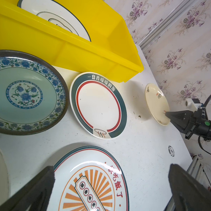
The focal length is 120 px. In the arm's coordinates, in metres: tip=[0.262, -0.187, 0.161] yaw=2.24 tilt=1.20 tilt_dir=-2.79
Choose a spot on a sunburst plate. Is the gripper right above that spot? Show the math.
Sunburst plate: pixel (88, 190)
Spot straight below the gripper: (52, 184)
Gap right in the picture ≈ 0.065 m
Gap up in the picture ≈ -0.007 m
Picture right, in the arm's axes = (cos(yaw), sin(yaw)) = (cos(2.24), sin(2.24)) = (-0.620, 0.784)
Picture up, in the arm's axes = (-sin(yaw), cos(yaw)) = (-0.784, -0.620)
Move = gap right × picture right + gap up × picture up = 0.065 × (-0.620, 0.784) + (-0.007) × (-0.784, -0.620) = (-0.035, 0.055) m
Goal = tip + move = (0.262, -0.187) + (-0.035, 0.055) = (0.227, -0.132) m
Distance to move = √((-0.035)² + 0.055²) = 0.065 m
Lined up (within 0.02 m)? 0.065 ≥ 0.02, so no
